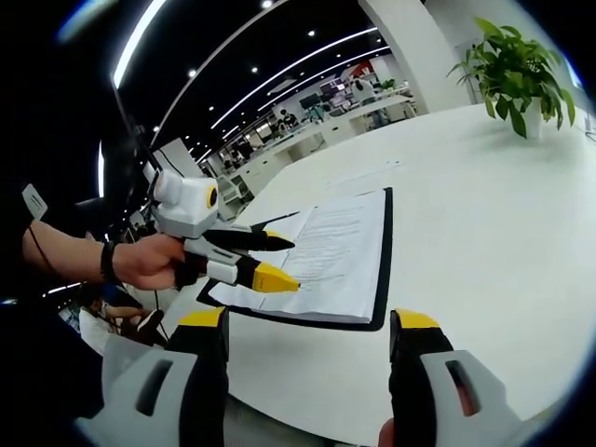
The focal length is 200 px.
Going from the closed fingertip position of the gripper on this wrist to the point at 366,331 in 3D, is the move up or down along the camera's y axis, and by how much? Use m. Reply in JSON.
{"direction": "down", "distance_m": 0.058}

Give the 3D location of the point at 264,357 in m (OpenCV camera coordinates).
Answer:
(-0.058, 0.184, 0.231)

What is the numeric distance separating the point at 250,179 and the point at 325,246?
9.403ft

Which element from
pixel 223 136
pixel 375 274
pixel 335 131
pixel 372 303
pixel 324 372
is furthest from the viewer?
pixel 223 136

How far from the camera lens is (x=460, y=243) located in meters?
0.208

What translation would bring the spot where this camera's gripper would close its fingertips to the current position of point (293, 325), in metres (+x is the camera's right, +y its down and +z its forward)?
(-0.020, 0.078, 0.132)

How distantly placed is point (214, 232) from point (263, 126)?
238.81 inches

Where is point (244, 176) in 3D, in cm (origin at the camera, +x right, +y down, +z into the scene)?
(-96.8, -82.0, 297.5)

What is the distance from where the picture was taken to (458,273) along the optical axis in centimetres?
18.1

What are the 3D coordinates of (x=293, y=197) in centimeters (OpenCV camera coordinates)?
(-3.9, -10.4, 67.9)

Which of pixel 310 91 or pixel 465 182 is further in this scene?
pixel 310 91

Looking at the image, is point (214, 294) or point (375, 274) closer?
point (375, 274)

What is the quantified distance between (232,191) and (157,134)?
2.373m

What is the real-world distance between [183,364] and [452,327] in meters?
0.222

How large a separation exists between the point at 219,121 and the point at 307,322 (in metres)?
6.168

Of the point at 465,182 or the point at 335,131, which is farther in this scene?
the point at 335,131

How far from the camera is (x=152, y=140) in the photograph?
3097 millimetres

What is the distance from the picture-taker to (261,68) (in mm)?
3592

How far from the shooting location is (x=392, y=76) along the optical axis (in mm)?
4890

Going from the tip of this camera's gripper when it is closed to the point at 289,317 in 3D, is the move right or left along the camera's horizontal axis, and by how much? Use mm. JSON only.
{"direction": "left", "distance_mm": 28}

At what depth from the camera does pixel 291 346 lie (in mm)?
229

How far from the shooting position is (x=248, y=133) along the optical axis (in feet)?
17.236

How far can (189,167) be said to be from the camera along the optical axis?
414.6 centimetres

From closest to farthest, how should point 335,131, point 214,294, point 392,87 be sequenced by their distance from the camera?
point 214,294 → point 335,131 → point 392,87

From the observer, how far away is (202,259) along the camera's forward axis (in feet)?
0.622

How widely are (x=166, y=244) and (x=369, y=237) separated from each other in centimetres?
29.4

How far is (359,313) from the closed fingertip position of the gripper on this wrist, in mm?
110
